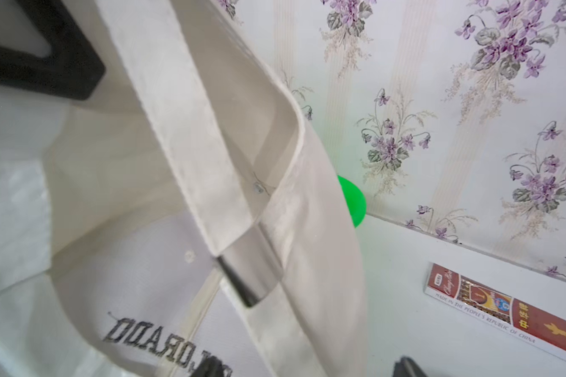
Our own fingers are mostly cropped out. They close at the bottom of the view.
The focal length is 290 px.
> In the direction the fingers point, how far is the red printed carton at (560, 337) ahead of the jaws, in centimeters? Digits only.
19.0
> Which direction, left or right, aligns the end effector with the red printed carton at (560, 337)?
right
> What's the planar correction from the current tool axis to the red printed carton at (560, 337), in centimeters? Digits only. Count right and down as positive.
[31.9, 20.2]
